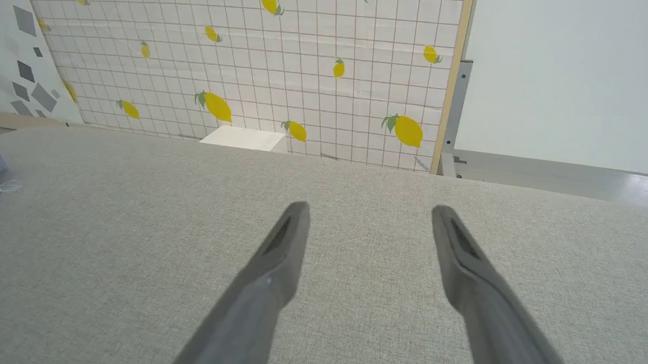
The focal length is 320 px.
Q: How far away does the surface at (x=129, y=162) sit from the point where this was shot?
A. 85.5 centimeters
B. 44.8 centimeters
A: B. 44.8 centimeters
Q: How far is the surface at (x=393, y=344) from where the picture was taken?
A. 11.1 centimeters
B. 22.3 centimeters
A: B. 22.3 centimeters
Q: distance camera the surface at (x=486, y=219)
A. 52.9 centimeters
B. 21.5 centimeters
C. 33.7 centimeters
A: C. 33.7 centimeters
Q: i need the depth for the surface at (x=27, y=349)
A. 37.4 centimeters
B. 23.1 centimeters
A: B. 23.1 centimeters
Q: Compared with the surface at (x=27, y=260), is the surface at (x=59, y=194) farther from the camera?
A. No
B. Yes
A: B. Yes
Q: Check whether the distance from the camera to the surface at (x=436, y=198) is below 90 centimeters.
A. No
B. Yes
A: B. Yes
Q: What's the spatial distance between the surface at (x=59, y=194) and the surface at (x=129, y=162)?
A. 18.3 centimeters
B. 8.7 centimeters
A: B. 8.7 centimeters
